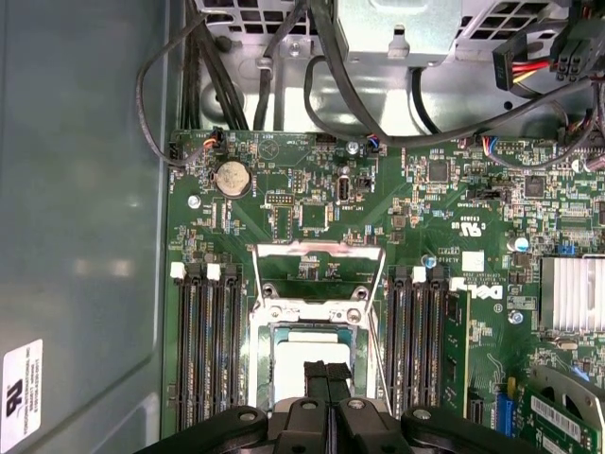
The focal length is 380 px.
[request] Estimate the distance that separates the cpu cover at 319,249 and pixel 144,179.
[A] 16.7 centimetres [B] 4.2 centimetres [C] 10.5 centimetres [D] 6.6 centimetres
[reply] [C] 10.5 centimetres
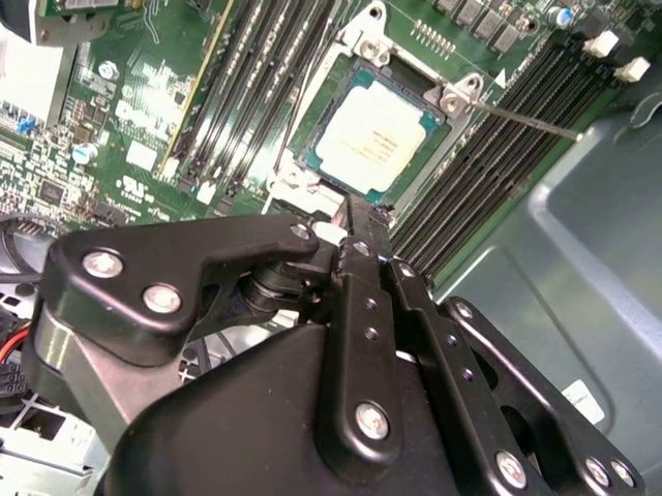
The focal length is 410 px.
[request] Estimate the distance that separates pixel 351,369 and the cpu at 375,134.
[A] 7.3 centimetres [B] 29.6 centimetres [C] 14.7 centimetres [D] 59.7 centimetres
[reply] [C] 14.7 centimetres
